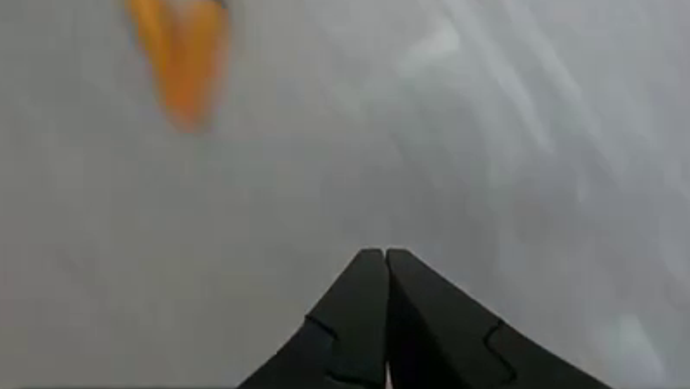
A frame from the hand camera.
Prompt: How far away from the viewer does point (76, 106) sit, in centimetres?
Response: It's 24.5 cm away.

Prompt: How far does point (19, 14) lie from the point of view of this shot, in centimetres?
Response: 24.5 cm or so.

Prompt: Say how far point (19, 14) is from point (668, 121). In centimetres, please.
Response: roughly 27.5 cm

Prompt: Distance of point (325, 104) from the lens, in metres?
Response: Roughly 0.228 m from the viewpoint.

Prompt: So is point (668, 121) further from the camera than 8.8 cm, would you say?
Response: yes

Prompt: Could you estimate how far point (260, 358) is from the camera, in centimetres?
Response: Around 24.5 cm.

